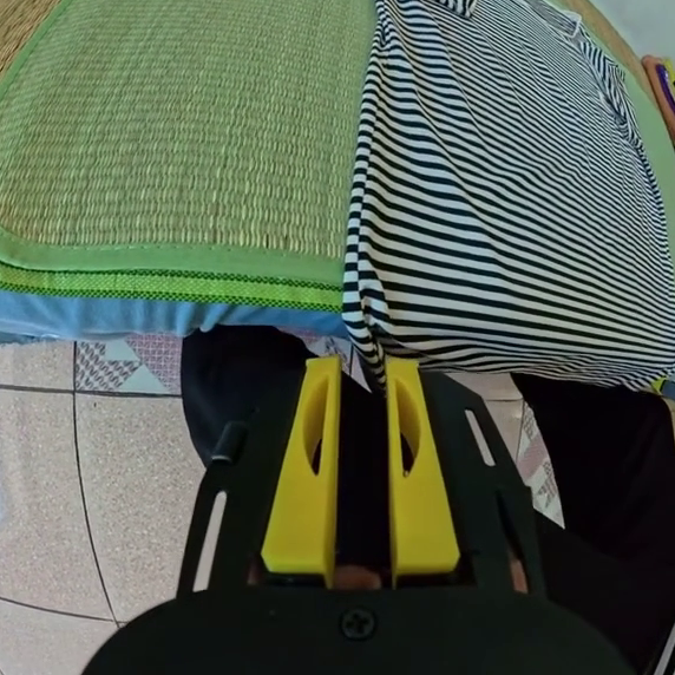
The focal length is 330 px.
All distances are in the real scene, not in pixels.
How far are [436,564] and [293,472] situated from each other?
0.04m

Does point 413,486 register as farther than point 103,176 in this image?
No

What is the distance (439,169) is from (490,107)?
123mm

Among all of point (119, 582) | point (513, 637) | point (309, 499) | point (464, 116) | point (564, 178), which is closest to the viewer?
point (513, 637)

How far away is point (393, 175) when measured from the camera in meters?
0.20

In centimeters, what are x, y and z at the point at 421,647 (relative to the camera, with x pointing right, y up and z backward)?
(1.3, -5.0, -3.7)

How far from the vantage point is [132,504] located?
2.008 feet

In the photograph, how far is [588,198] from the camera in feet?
0.95

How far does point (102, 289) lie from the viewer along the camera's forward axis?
5.69 inches

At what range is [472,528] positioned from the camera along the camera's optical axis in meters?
0.06

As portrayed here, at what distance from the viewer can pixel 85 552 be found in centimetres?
57.9

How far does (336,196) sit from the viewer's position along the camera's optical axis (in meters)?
0.19

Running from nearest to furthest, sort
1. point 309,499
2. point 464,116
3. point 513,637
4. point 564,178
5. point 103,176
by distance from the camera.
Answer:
1. point 513,637
2. point 309,499
3. point 103,176
4. point 464,116
5. point 564,178

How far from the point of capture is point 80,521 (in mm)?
583

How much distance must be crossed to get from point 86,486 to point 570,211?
39.35 inches

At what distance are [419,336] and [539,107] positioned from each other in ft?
1.07

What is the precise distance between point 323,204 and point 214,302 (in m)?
0.08

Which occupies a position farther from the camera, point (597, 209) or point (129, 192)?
point (597, 209)

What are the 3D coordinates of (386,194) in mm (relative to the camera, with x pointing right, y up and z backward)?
(29, 89, -193)

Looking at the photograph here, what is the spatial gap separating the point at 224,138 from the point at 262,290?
9.5 centimetres

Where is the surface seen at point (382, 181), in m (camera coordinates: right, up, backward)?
(0.027, 0.097, -0.192)

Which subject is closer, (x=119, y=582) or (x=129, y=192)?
(x=129, y=192)

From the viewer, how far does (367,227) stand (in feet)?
0.59
